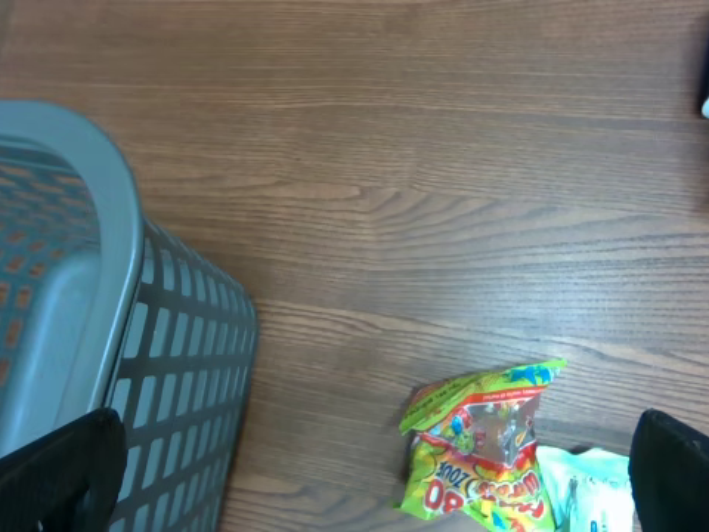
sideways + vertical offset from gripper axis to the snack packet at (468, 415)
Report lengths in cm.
right 7.8 and down 20.4

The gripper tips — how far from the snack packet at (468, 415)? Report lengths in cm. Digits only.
31.1

